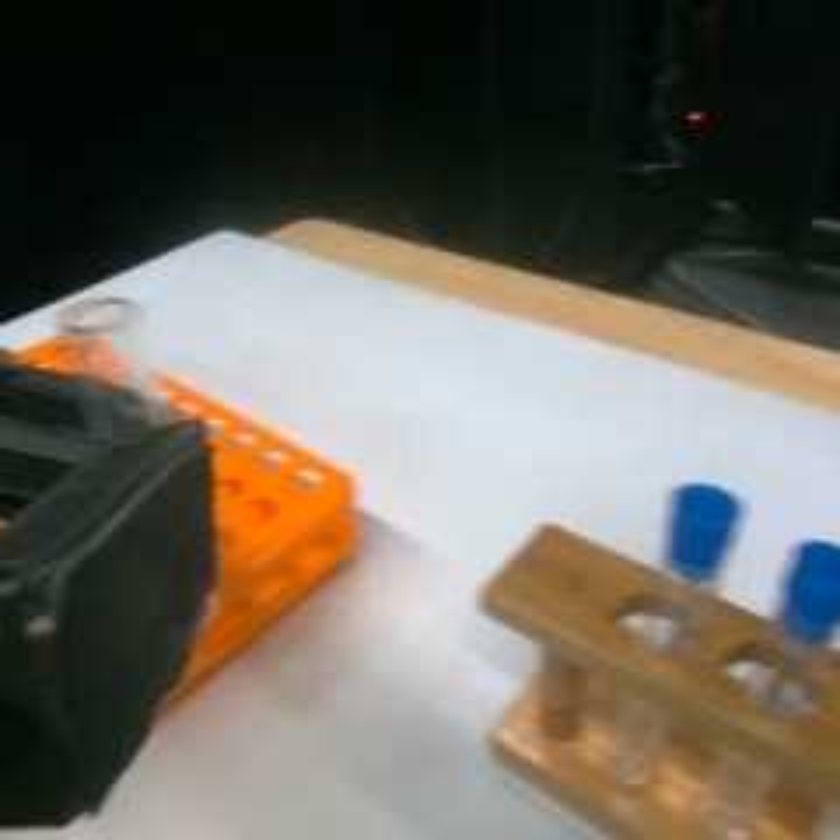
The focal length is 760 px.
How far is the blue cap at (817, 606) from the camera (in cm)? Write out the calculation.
True span ≈ 2.2 cm
Edges: (809, 643), (832, 548)
Span in the image = √((832 − 809)² + (643 − 548)²) = 98 px
Distance from the camera = focal length × true span ÷ span in the image = 760 × 2.2 ÷ 98 = 17.1 cm
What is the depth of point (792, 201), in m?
1.651
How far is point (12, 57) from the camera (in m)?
1.042
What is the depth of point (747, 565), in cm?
32.4
